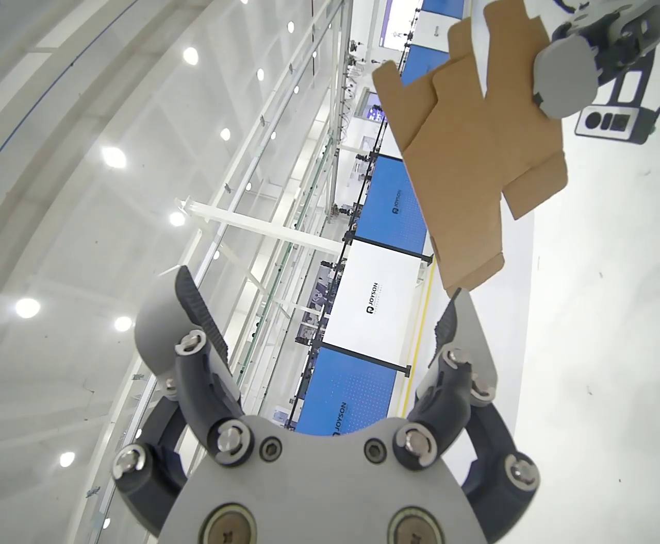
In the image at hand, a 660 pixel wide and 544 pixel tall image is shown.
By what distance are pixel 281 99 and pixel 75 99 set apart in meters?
3.84

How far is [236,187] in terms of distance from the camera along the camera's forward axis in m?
4.58

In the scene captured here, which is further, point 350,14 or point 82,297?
point 350,14

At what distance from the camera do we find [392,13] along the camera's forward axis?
497.9 cm

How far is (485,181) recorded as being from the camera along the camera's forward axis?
0.21m

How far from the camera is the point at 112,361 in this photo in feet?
11.34

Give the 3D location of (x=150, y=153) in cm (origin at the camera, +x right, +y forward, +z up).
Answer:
(-237.0, 328.6, 173.6)

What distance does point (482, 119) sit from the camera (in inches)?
7.29

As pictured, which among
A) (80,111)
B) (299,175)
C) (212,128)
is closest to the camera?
(80,111)

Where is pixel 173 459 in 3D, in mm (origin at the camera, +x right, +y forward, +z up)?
(-46, 72, -56)

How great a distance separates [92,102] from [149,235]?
1734 mm

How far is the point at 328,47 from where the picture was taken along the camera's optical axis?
611.3cm

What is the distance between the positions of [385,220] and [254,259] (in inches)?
140.84

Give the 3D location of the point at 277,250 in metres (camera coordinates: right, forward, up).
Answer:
(-1.098, 6.149, 0.719)

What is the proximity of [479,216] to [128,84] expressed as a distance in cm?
447.8

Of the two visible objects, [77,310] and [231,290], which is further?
[231,290]

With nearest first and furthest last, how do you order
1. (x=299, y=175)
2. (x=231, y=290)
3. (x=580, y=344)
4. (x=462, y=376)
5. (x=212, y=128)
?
(x=462, y=376) → (x=580, y=344) → (x=212, y=128) → (x=231, y=290) → (x=299, y=175)

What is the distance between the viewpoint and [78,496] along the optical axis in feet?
10.31

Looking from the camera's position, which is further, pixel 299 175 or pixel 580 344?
pixel 299 175

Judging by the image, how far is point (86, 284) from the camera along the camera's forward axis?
2.91 metres

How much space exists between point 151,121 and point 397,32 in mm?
5702

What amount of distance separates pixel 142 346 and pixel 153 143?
14.346ft

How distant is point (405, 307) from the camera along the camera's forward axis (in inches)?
115.71
